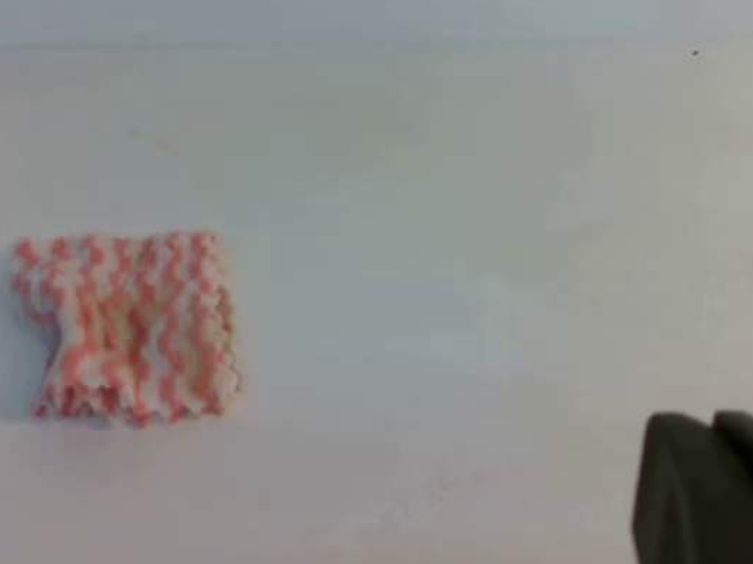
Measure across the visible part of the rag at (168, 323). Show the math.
Physical size ≈ 7.5 cm
Opposite edges: (55, 336), (233, 317)
Apparent size = √((233 − 55)² + (336 − 317)²) = 179 px
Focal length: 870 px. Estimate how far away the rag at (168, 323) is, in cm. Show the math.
Depth = focal length × physical size ÷ apparent size = 870 × 7.5 ÷ 179 = 36.5 cm
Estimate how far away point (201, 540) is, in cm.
31.5
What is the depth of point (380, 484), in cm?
33.8
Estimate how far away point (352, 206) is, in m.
0.471
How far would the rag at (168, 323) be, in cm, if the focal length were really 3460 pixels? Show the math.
Depth = focal length × physical size ÷ apparent size = 3460 × 7.5 ÷ 179 = 145.0 cm
